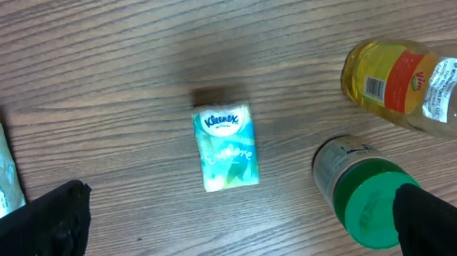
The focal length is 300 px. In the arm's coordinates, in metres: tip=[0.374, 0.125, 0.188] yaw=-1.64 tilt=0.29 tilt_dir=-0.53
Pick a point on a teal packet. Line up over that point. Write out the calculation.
Teal packet: at (224, 124)
Where the gripper would land: (223, 89)
Error right in the image ~ 0.000 m
Error up in the image ~ -0.026 m
Image right, in the arm's axes = (cos(yaw), sin(yaw)) = (cos(-1.64), sin(-1.64)) = (-0.069, -0.998)
Image up, in the arm's axes = (-sin(yaw), cos(yaw)) = (0.998, -0.069)
Move = error right * image right + error up * image up = 0.000 * (-0.069, -0.998) + (-0.026) * (0.998, -0.069) = (-0.026, 0.002) m
Target = tip + move = (0.374, 0.125) + (-0.026, 0.002) = (0.348, 0.127) m
Length of the move = sqrt((-0.026)**2 + 0.002**2) = 0.026 m
Lined up before moving (within 0.02 m)? 0.026 >= 0.02, so no
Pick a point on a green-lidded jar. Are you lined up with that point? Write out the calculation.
Green-lidded jar: at (358, 178)
Where the gripper would land: (223, 89)
Error right in the image ~ 0.098 m
Error up in the image ~ -0.056 m
Image right, in the arm's axes = (cos(yaw), sin(yaw)) = (cos(-1.64), sin(-1.64)) = (-0.069, -0.998)
Image up, in the arm's axes = (-sin(yaw), cos(yaw)) = (0.998, -0.069)
Move = error right * image right + error up * image up = 0.098 * (-0.069, -0.998) + (-0.056) * (0.998, -0.069) = (-0.063, -0.094) m
Target = tip + move = (0.374, 0.125) + (-0.063, -0.094) = (0.311, 0.031) m
Length of the move = sqrt((-0.063)**2 + (-0.094)**2) = 0.113 m
Lined up (within 0.02 m)? 0.113 >= 0.02, so no
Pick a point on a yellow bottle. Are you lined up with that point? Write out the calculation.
Yellow bottle: at (441, 88)
Where the gripper would land: (223, 89)
Error right in the image ~ 0.117 m
Error up in the image ~ 0.021 m
Image right, in the arm's axes = (cos(yaw), sin(yaw)) = (cos(-1.64), sin(-1.64)) = (-0.069, -0.998)
Image up, in the arm's axes = (-sin(yaw), cos(yaw)) = (0.998, -0.069)
Move = error right * image right + error up * image up = 0.117 * (-0.069, -0.998) + 0.021 * (0.998, -0.069) = (0.013, -0.118) m
Target = tip + move = (0.374, 0.125) + (0.013, -0.118) = (0.387, 0.007) m
Length of the move = sqrt(0.013**2 + (-0.118)**2) = 0.119 m
Lined up (within 0.02 m)? 0.119 >= 0.02, so no
